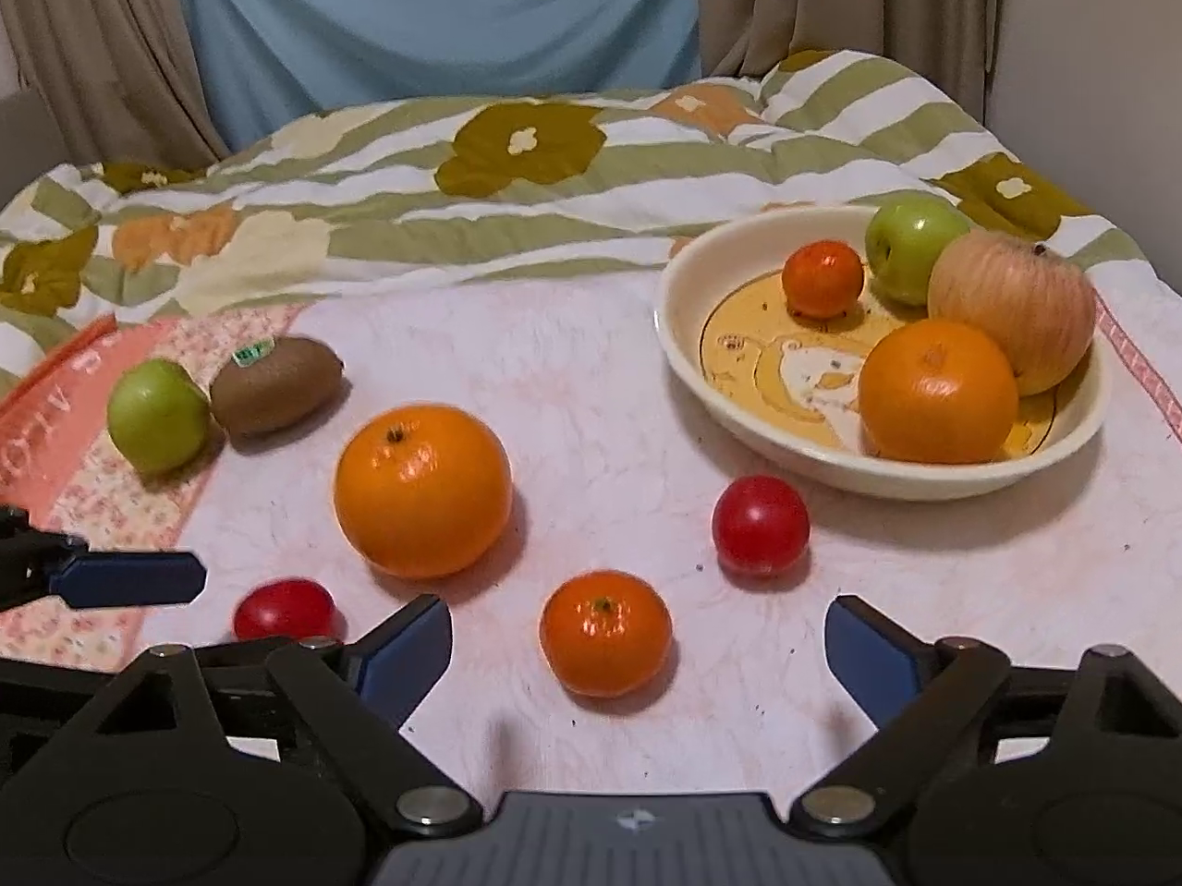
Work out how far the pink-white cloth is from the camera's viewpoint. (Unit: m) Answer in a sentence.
The camera is 0.29 m from the pink-white cloth.
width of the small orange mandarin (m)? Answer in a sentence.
I'd estimate 0.04 m.
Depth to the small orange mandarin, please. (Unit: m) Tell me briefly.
Somewhere near 0.18 m.
